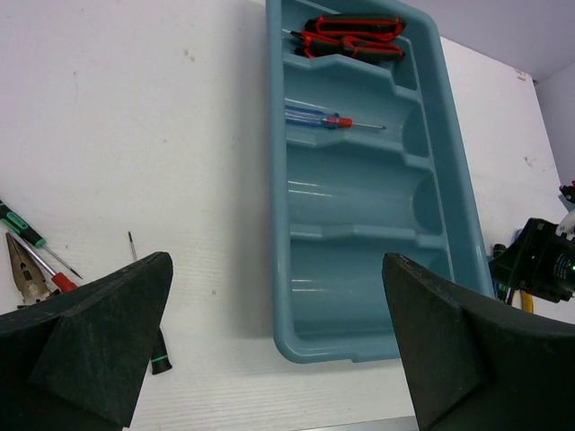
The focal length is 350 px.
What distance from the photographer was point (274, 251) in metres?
0.334

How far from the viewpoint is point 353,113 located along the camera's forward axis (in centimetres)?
53.1

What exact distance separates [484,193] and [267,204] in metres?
0.424

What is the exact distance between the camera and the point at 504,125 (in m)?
0.725

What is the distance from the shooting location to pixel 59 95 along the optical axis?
1.248 feet

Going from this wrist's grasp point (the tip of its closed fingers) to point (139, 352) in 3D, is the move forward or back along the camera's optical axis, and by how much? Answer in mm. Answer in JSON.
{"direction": "back", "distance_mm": 31}

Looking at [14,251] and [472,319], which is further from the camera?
[14,251]

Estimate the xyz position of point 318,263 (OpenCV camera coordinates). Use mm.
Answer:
(35, 53, 428)

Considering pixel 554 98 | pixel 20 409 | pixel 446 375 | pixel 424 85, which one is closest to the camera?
pixel 20 409

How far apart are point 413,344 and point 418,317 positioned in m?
0.011

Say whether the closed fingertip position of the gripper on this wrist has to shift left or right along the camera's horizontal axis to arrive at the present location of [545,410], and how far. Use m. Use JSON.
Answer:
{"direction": "right", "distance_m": 0.050}

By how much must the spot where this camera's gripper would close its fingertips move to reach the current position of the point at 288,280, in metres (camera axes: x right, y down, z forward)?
(0.005, 0.041, 0.182)

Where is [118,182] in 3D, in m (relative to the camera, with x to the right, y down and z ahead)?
(-0.186, -0.041, 0.379)

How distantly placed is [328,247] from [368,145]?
0.141 metres

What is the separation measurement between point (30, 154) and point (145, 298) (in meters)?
0.327

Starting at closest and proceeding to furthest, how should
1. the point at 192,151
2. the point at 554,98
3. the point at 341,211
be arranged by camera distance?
1. the point at 192,151
2. the point at 341,211
3. the point at 554,98

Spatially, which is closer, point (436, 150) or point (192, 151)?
point (192, 151)

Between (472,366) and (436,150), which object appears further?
(436,150)

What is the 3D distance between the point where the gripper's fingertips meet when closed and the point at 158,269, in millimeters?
47

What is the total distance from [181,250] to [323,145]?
0.212m

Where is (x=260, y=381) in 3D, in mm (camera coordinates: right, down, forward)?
(-32, 175, 379)

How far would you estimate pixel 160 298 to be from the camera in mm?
137

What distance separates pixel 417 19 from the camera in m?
0.552

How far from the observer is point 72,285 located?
32.4 cm

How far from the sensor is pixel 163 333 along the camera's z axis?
354 millimetres

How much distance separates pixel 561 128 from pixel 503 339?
0.984 m

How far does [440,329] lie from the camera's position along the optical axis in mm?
93
